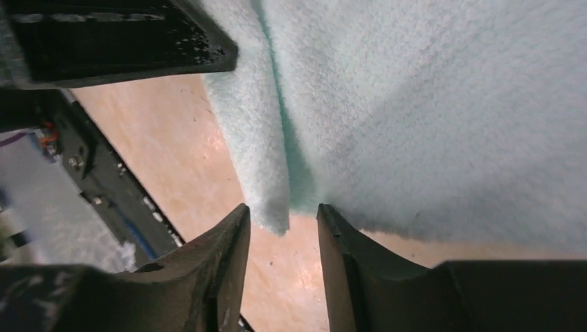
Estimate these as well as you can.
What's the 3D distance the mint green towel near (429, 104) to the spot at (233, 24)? 9.5 cm.
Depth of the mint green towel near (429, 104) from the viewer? 12.3 cm.
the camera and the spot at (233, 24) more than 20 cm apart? Nope.
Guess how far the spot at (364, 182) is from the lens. 15.5 cm.
